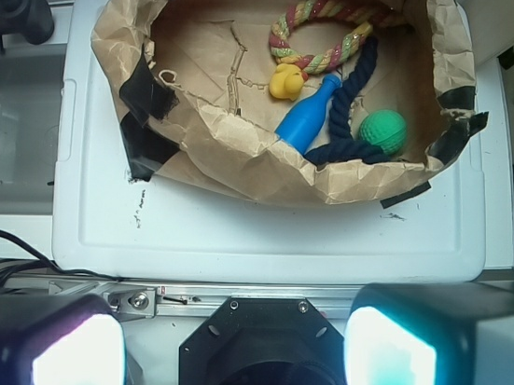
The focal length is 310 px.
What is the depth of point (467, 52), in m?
0.175
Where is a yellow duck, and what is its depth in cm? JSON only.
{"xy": [287, 82], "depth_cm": 27.6}
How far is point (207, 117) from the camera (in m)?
0.171
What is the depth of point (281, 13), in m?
0.298
